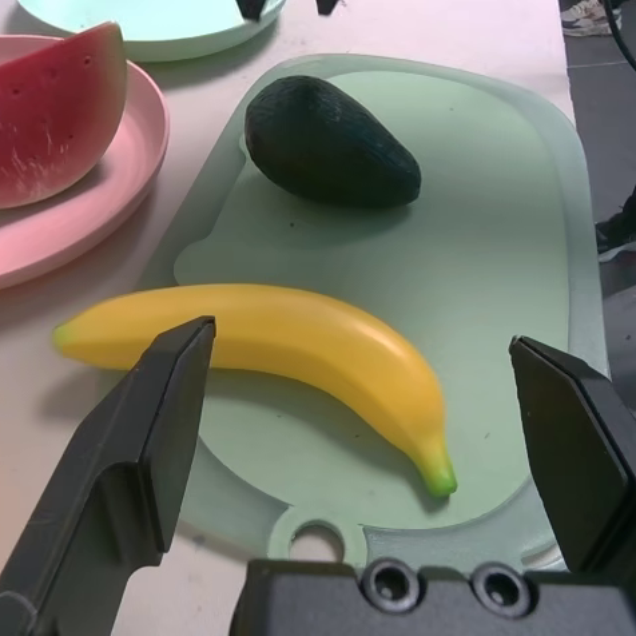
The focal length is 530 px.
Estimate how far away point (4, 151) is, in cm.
24.2
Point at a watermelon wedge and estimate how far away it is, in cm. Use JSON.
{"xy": [3, 138], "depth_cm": 23.9}
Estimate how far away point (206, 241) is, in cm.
26.8
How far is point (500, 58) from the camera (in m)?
0.397
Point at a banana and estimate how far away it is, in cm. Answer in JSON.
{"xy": [306, 336], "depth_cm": 19.8}
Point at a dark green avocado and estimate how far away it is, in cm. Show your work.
Pixel: (311, 138)
Opposite edges: (253, 100), (406, 202)
Apparent size = √((406 - 253)² + (202 - 100)²) = 184 px
Real size ≈ 9.3 cm
Distance = focal length × real size / apparent size = 530 × 9.3 / 184 = 26.8 cm
